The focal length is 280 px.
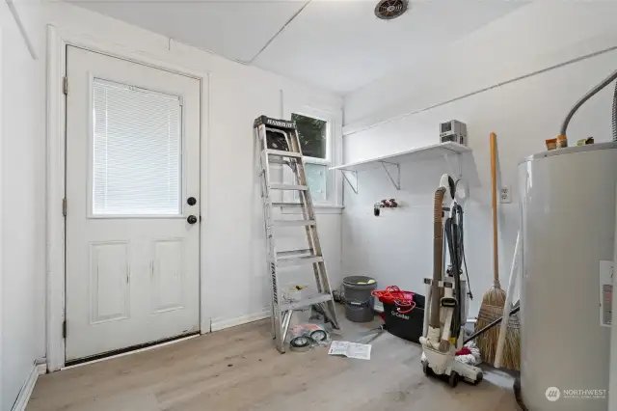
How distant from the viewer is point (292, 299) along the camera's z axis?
7.55 ft

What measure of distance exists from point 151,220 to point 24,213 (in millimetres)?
725

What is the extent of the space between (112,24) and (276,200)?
1819 millimetres

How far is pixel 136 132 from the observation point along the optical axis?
82.5 inches

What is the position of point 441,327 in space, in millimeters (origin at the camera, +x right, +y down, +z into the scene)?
(764, 703, 1625)

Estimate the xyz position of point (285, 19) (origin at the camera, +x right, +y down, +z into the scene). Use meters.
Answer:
(-0.17, -1.37, 2.08)

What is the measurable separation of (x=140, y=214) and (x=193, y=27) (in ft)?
4.80

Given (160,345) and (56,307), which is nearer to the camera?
(56,307)

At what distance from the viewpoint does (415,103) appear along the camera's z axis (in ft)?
8.62

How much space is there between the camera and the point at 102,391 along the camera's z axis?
1580 mm

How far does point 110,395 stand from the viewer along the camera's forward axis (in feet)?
5.08

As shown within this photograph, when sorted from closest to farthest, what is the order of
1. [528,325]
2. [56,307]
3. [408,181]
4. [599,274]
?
[599,274], [528,325], [56,307], [408,181]

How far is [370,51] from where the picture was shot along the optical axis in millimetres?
2479

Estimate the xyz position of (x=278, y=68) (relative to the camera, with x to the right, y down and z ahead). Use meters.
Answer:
(-0.29, -1.33, 2.74)

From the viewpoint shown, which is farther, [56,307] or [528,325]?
[56,307]

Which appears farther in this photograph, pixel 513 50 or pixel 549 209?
pixel 513 50

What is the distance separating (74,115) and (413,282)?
2.95 meters

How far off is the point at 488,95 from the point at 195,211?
8.14 feet

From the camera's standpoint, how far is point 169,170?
2.25 metres

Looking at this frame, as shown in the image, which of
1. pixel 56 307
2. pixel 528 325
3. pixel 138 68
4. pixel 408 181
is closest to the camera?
pixel 528 325

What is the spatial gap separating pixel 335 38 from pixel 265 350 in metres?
2.48

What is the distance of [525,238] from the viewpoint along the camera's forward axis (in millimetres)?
1432

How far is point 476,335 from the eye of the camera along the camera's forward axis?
178 cm
